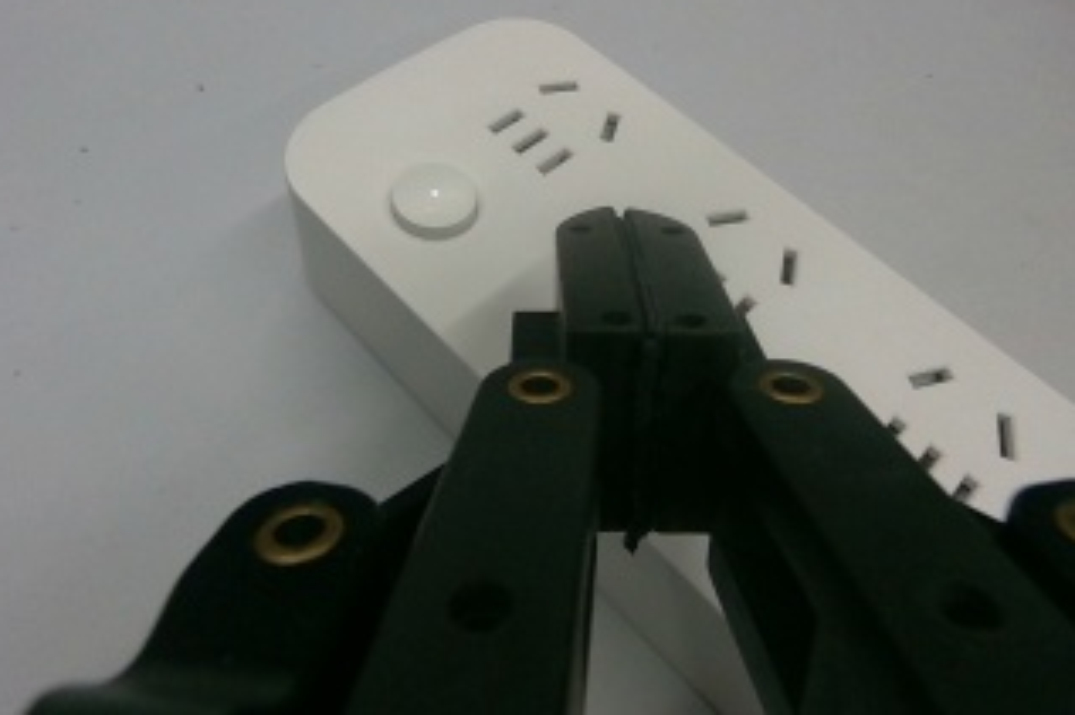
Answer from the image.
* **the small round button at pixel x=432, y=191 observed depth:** 12.5 centimetres
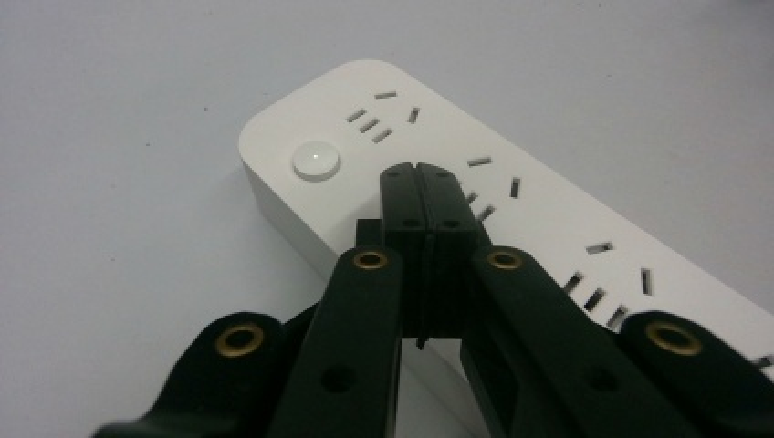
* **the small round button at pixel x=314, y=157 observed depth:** 12.4 centimetres
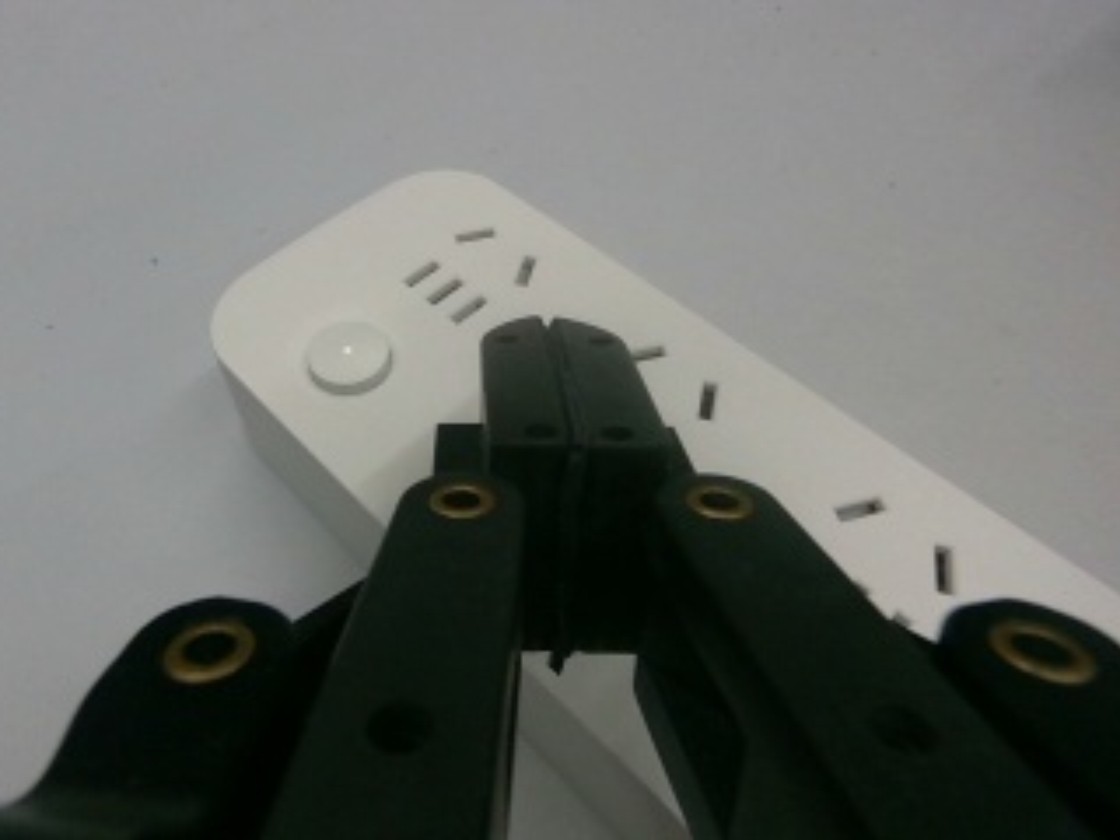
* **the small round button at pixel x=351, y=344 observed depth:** 13.4 centimetres
